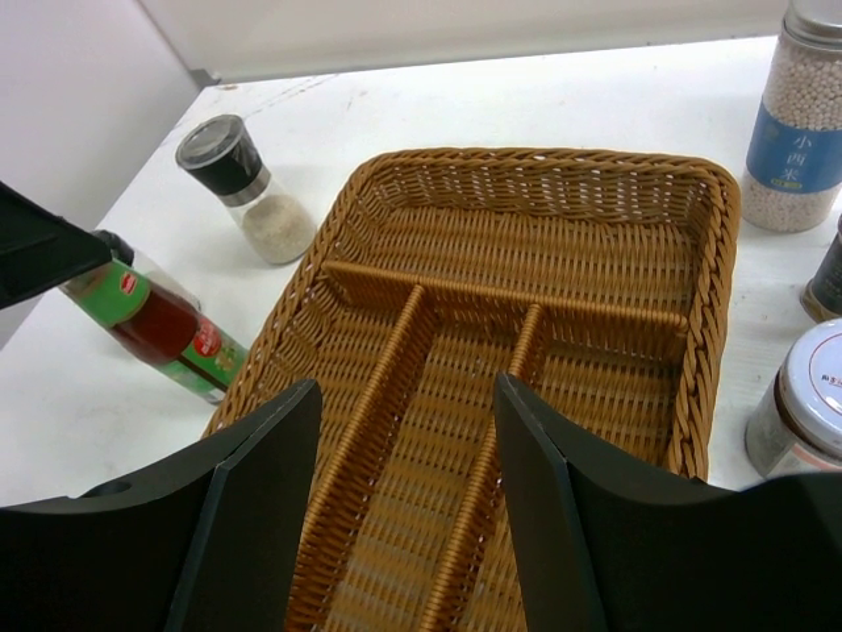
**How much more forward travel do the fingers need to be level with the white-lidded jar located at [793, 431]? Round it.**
1 inch along the approach axis.

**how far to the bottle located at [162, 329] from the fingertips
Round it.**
11 inches away.

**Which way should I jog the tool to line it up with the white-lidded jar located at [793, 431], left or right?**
For the white-lidded jar located at [793, 431], it's right.

